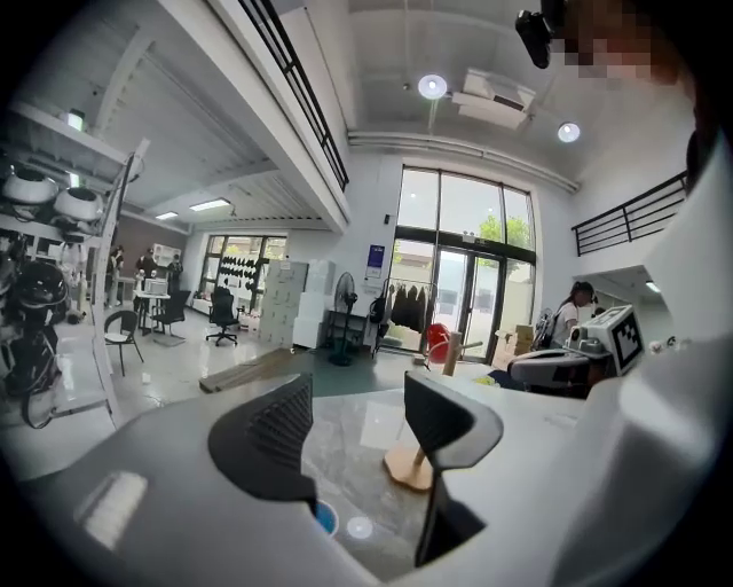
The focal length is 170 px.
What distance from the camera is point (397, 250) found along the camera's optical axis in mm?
3626

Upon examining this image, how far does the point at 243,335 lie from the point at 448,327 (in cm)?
451.5

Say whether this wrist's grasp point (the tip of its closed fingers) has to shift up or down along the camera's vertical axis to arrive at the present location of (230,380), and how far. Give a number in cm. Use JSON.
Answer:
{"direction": "down", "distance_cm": 103.1}

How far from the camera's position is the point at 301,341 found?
2996 mm

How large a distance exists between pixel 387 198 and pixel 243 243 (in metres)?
4.00

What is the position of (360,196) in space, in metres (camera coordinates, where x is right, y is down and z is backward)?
(0.001, -2.079, -3.590)

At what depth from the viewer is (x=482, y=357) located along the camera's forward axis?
10.597 feet

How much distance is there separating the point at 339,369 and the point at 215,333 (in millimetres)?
2883

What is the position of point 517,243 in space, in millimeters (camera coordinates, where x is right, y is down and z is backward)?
(3726, -1087, -3193)

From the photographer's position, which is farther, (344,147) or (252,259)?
(252,259)

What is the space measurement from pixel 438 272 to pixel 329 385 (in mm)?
3025

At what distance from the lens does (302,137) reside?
141.5 cm

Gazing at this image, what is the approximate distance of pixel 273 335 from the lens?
3172mm

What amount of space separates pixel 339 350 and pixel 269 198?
3.04 meters

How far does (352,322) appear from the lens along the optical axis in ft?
10.71

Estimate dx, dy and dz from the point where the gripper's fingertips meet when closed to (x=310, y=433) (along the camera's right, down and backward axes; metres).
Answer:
(-0.136, 0.324, -0.253)

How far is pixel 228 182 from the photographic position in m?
1.88

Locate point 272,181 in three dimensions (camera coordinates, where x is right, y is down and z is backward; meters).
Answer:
(-1.370, -1.676, -2.260)

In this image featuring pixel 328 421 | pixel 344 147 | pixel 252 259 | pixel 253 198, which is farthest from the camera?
pixel 252 259

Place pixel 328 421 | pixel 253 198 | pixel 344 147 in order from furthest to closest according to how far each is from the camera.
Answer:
pixel 344 147, pixel 253 198, pixel 328 421

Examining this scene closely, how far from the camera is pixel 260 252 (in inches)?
162.33

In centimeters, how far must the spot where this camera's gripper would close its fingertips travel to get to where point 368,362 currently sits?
291.9

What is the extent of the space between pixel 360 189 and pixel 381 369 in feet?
12.15

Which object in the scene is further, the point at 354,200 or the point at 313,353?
the point at 354,200

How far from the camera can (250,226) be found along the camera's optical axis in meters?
3.86

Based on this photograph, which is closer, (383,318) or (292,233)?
(383,318)

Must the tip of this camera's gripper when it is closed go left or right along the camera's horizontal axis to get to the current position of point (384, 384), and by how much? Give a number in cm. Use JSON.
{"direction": "right", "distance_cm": 31.0}
